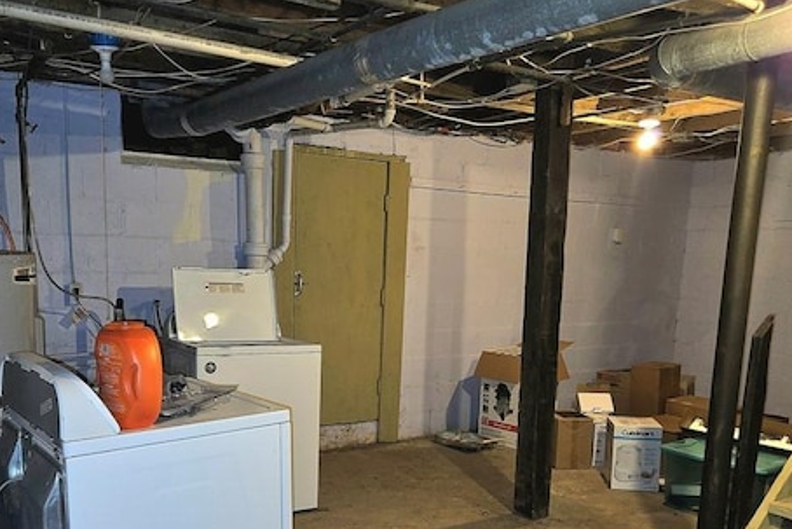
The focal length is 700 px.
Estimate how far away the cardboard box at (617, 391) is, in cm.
536.3
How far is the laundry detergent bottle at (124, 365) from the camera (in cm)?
167.8
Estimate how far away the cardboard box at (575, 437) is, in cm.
440.6
